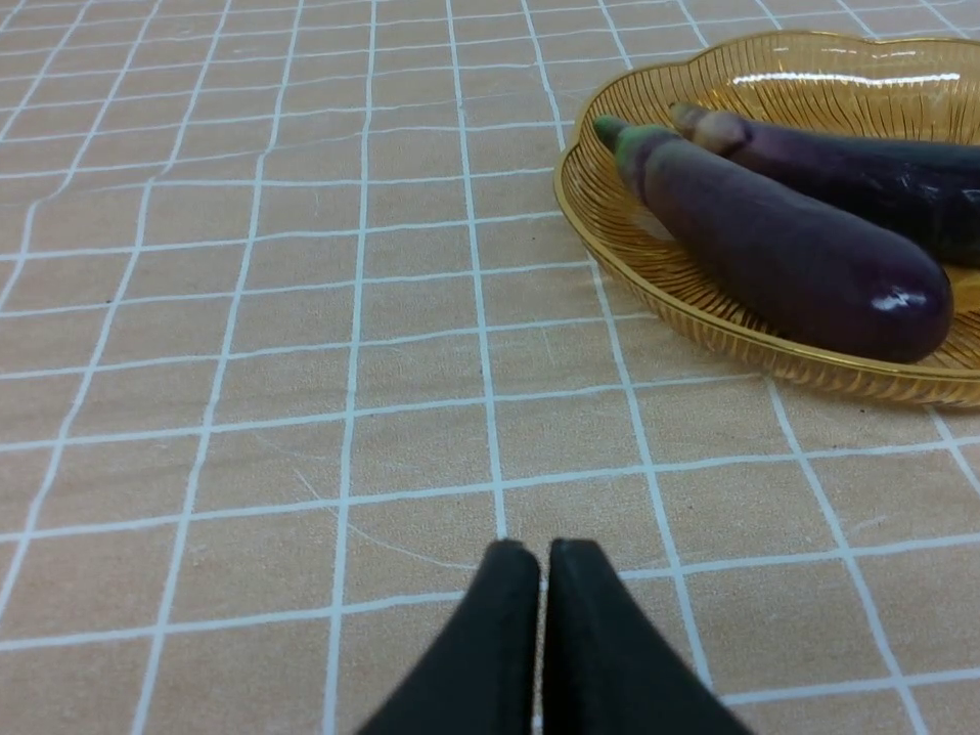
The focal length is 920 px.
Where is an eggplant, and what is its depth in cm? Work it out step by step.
Pixel: (826, 272)
Endpoints: (737, 300), (788, 188)
Span in the image = √((788 − 737)² + (300 − 188)²) = 123 px
Actual span ≈ 4.1 cm
Distance = focal length × actual span / span in the image = 920 × 4.1 / 123 = 30.7 cm
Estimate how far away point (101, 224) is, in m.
0.40
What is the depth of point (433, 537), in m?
0.27
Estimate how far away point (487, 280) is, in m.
0.36
